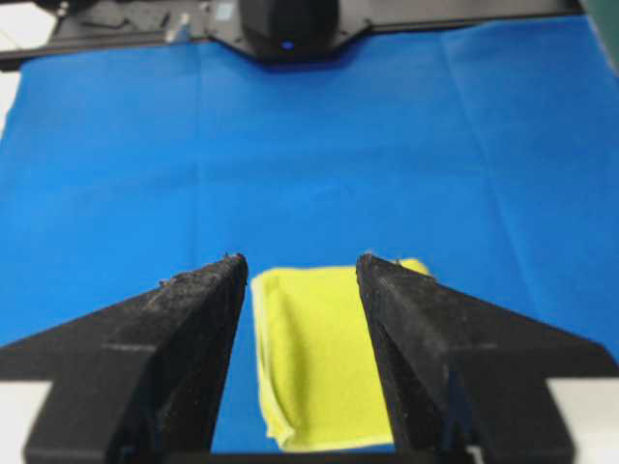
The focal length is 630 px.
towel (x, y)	(325, 358)
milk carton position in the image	not in the image
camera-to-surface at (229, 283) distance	0.134 m
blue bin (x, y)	not in view
